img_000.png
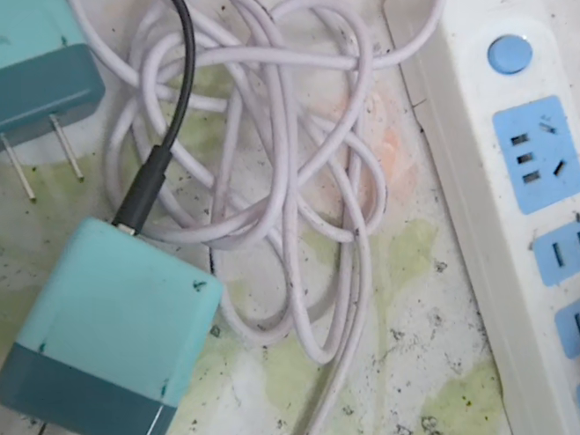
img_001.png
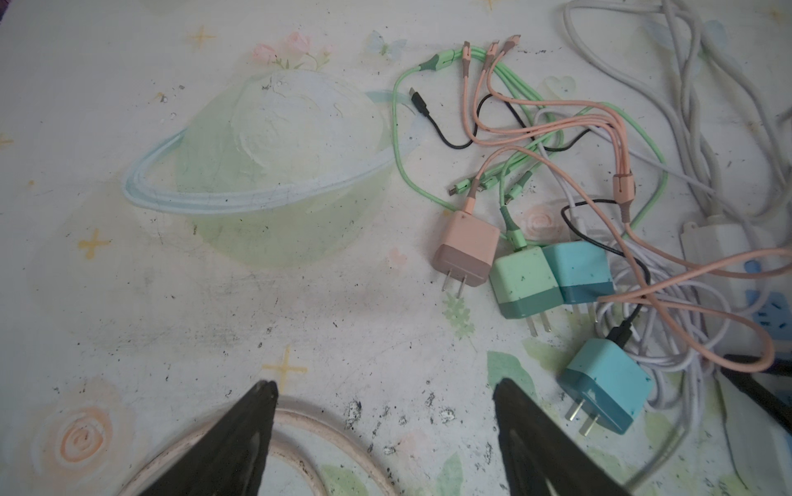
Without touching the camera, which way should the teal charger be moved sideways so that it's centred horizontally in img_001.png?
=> left
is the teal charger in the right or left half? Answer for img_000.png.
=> left
